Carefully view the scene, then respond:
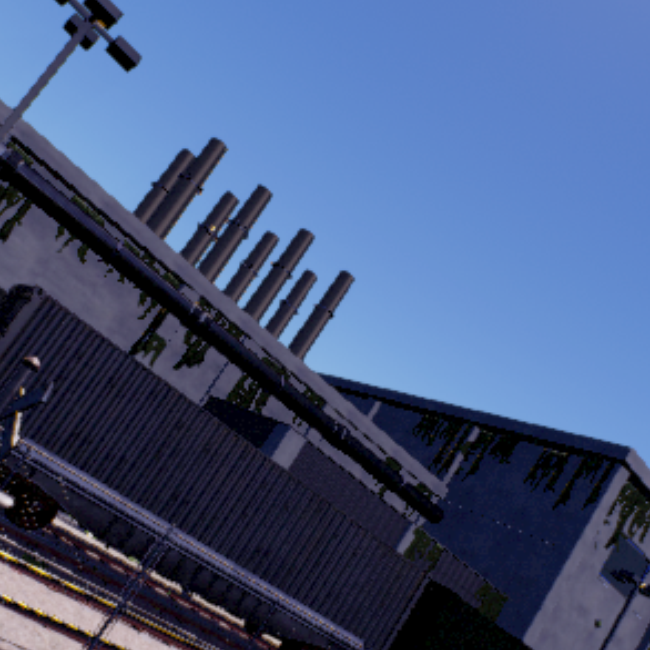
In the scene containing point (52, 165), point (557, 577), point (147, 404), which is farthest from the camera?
point (557, 577)

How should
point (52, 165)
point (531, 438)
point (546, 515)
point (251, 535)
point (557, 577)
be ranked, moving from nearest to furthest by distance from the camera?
point (251, 535)
point (52, 165)
point (557, 577)
point (546, 515)
point (531, 438)

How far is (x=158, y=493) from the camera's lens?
14.3 meters

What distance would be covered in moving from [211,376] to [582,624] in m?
22.9

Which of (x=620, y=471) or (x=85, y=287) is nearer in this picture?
(x=85, y=287)

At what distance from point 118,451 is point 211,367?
65.8 feet

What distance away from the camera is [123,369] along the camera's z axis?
13.8m

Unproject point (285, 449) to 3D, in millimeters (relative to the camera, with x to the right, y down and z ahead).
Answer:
(-1544, 4918, 26812)

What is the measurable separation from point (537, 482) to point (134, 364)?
2968 centimetres

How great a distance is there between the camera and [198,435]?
1474 centimetres

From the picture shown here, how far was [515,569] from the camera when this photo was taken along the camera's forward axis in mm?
35571

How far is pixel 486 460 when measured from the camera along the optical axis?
137 feet

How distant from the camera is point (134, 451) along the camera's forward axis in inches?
552

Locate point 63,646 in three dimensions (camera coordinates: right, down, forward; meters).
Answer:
(-3.43, 4.24, 8.72)

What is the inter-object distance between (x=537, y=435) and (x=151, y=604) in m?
28.8

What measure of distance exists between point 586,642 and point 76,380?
108 ft

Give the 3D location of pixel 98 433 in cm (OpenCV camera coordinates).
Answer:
(-445, 221, 1363)

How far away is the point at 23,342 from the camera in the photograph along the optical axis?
42.1 ft

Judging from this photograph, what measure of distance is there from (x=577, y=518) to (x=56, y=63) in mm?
30316

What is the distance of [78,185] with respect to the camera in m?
29.5

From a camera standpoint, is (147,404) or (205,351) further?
(205,351)

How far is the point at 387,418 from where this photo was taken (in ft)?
166

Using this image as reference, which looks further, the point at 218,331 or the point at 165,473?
the point at 218,331
